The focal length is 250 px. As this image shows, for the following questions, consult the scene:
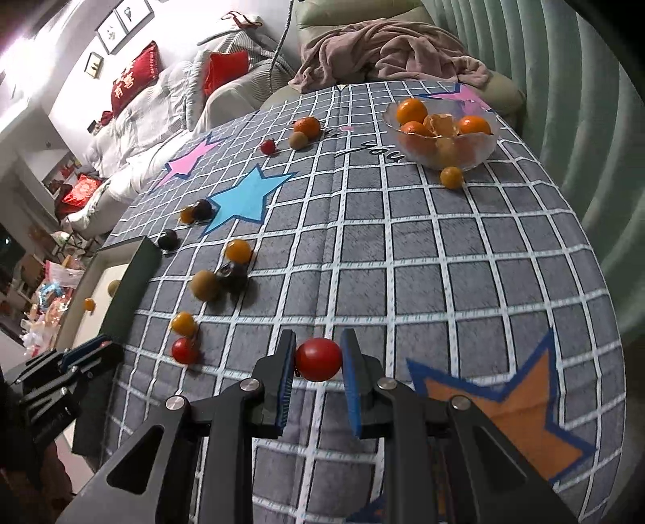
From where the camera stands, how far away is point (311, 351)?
10.3 centimetres

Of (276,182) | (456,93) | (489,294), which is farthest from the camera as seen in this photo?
(456,93)

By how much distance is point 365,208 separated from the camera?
8.19 inches

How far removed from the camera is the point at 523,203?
0.522 ft

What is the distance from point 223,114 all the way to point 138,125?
4.539 feet

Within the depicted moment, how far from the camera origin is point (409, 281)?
0.159m

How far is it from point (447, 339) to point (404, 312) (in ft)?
0.109

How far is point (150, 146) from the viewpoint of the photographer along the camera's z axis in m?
1.431

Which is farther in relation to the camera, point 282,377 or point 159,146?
point 159,146

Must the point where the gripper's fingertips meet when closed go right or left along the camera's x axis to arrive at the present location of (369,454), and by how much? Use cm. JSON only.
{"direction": "right", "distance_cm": 2.8}

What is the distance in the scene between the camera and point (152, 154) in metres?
1.119

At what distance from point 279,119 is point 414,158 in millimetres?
337

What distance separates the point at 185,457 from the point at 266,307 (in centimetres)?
13.7

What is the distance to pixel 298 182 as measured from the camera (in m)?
0.262

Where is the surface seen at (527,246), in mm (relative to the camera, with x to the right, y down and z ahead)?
(164, -22, 139)

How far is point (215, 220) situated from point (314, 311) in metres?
0.183

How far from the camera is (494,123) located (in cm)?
16.2

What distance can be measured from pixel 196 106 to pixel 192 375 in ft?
4.218

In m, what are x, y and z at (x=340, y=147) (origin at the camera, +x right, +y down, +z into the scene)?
(0.030, -0.159, 0.280)

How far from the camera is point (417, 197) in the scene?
199 mm

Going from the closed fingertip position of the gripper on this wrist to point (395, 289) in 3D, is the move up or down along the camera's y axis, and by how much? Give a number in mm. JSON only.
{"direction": "up", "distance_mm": 27}

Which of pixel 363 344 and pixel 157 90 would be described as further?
pixel 157 90

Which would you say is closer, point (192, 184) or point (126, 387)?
point (126, 387)

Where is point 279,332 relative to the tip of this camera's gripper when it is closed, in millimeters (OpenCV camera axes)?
(-26, 2, 37)

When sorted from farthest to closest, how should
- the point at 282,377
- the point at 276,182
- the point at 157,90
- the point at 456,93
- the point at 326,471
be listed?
the point at 157,90 > the point at 456,93 > the point at 276,182 > the point at 326,471 > the point at 282,377

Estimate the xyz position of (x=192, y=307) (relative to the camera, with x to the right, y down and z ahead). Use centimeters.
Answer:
(-11.4, 2.9, 20.7)

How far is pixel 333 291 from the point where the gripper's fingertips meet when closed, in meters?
0.051
